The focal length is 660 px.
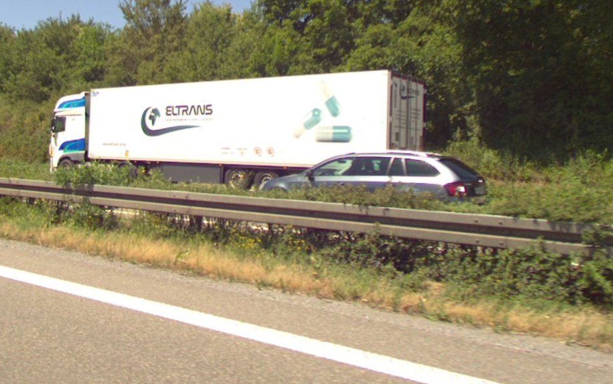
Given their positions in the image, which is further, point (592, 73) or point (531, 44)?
point (531, 44)

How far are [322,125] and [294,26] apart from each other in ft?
63.3

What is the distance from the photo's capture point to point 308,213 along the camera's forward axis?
7.85 metres

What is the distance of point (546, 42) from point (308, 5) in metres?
13.8

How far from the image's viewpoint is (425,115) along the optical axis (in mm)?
19326

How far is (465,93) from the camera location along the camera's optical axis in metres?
19.4

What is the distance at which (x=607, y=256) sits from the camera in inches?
246

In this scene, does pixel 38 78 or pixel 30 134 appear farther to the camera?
pixel 38 78

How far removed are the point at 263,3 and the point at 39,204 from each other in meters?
30.2

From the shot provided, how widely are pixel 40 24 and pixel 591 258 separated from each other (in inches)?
2268

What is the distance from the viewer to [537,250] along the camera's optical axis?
650 centimetres

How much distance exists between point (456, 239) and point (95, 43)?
174 feet

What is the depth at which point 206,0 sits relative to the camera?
57703 mm

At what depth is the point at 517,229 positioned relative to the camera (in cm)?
672

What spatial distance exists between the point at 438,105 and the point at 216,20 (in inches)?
1028

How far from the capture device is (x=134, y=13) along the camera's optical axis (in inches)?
1973

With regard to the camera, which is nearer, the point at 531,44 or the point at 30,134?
the point at 531,44

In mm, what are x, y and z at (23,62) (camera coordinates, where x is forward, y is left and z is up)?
(53063, 24265, 10688)

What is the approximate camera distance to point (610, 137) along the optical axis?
90.1 feet

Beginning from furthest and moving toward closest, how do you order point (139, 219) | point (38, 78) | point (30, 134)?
point (38, 78) > point (30, 134) > point (139, 219)

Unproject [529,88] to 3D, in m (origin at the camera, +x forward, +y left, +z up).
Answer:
(28.83, -8.90, 4.19)

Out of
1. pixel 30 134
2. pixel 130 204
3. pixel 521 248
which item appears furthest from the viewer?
pixel 30 134

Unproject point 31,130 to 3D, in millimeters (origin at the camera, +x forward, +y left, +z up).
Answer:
(46618, 20479, 4302)
